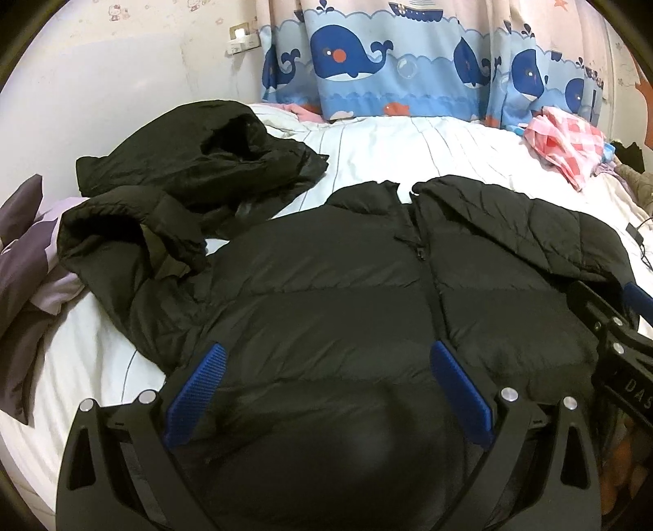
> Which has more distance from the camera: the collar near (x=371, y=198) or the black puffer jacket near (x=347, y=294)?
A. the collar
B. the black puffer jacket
A
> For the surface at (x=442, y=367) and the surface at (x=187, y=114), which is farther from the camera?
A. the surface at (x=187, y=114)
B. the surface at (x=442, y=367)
A
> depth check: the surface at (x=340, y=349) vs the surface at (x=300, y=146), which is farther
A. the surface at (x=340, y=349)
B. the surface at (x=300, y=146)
B
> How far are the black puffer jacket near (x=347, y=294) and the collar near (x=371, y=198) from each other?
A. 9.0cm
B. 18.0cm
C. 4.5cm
B
